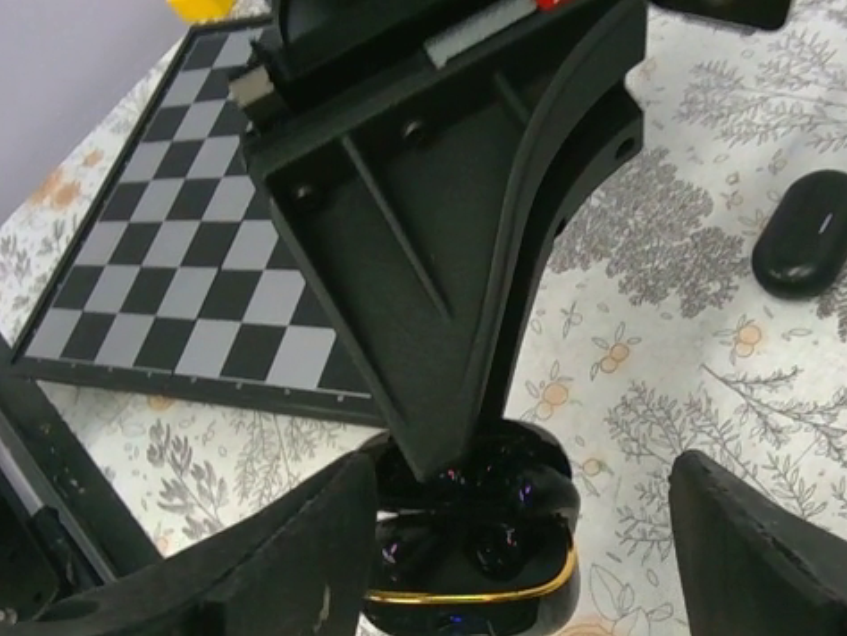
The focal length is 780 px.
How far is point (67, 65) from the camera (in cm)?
65.6
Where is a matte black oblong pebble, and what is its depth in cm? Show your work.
Position in the image: (810, 238)
Edge pixels: (778, 295), (845, 174)
Span in the image = √((845 - 778)² + (295 - 174)²) = 138 px
True span ≈ 6.4 cm
Distance = focal length × true span / span in the image = 780 × 6.4 / 138 = 36.2 cm
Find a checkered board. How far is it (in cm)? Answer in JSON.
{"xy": [179, 315], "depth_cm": 47.2}
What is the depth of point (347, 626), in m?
0.12
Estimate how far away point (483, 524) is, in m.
0.17
